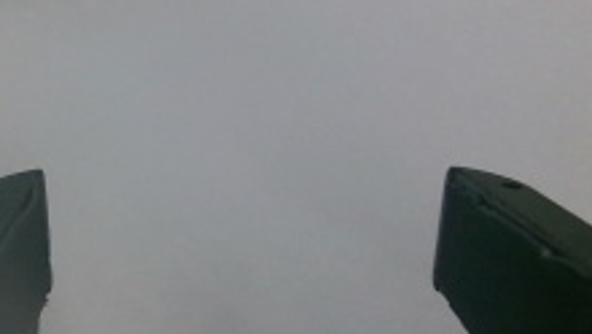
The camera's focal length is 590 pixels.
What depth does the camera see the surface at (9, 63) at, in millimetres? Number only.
247
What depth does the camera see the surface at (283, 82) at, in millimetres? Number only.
252
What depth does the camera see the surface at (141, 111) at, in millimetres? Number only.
232
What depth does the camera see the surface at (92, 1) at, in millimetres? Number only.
285
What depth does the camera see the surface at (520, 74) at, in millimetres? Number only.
267
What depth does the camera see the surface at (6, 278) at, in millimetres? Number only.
72
